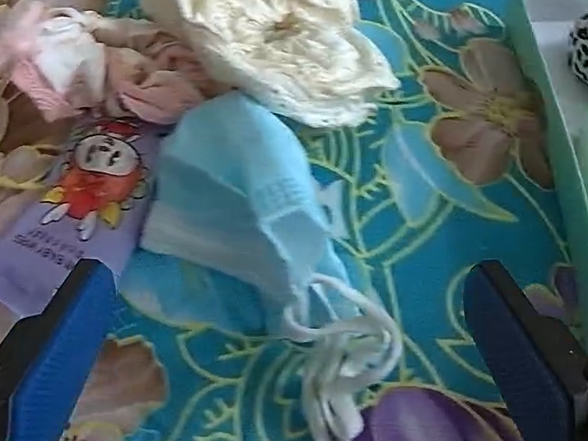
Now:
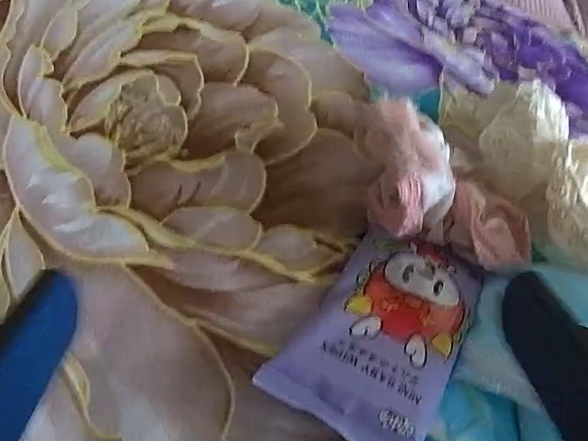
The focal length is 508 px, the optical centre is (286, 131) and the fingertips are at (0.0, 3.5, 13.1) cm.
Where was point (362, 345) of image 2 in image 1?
[45, 231]
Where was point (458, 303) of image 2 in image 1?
[134, 169]
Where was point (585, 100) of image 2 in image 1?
out of view
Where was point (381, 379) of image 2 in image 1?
[52, 258]
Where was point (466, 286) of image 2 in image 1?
[149, 149]
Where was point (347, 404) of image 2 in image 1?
[30, 285]
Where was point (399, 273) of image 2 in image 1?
[83, 156]
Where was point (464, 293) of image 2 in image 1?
[144, 156]
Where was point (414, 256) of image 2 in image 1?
[97, 136]
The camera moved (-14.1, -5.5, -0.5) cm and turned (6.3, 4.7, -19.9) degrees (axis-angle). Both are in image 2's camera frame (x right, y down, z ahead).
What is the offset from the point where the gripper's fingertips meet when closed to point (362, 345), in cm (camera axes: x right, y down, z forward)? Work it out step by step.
In image 1: (45, 231)
Lens distortion: too large to triangulate
Estimated depth ≈ 16.6 cm
Right of the camera ≈ 2.7 cm
Down from the camera ≈ 7.5 cm
From the fingertips = (right, down, depth) − fingertips = (2.7, 7.5, 16.6) − (0.0, 3.5, 13.1) = (2.7, 4.0, 3.5) cm
Between the fingers? no
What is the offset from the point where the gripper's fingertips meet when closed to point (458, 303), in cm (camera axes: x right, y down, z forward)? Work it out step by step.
In image 1: (134, 169)
Lens distortion: large, but it mostly cancels out here
With the camera's turn undone = (134, 169) rotated by (-6.3, -4.7, 19.9) degrees = (73, 163)
Disparity in x = 73 − 458 = -385 px
Pixels from centre = 73 − 286 = -213 px
Depth = (focal length × move right − pixels from centre × move ahead) ÷ disparity = (508 × (-14.1) − (-213) × (-0.5)) ÷ (-385) = (-7162.8 − 106.5) ÷ (-385) = -7269.3 ÷ (-385) = 18.9 cm
Right of the camera ≈ 7.0 cm
Down from the camera ≈ 7.0 cm
From the fingertips = (right, down, depth) − fingertips = (7.0, 7.0, 18.9) − (0.0, 3.5, 13.1) = (7.0, 3.5, 5.8) cm
Between the fingers? no
